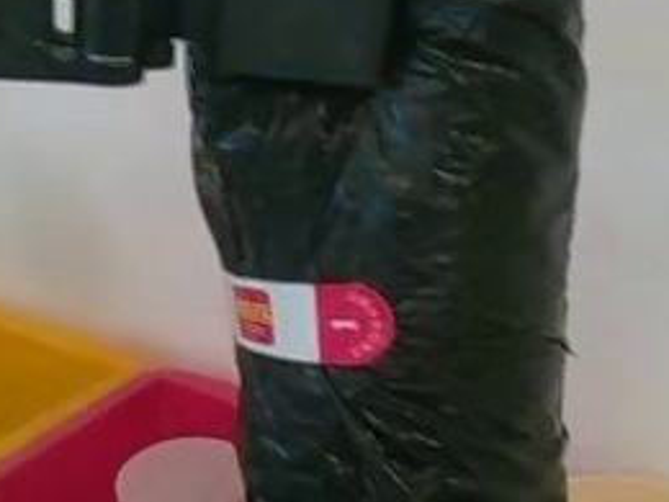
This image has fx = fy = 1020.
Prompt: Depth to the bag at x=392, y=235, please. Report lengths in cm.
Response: The camera is 11.7 centimetres from the bag at x=392, y=235.

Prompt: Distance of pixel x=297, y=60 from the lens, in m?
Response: About 0.111 metres.

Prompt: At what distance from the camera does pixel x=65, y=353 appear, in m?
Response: I'd say 0.483 metres.

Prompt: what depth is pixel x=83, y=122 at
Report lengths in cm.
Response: Pixel x=83, y=122 sits about 46.5 centimetres away.

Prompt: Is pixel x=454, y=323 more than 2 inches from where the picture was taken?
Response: Yes.

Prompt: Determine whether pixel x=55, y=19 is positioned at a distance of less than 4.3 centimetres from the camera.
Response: No.

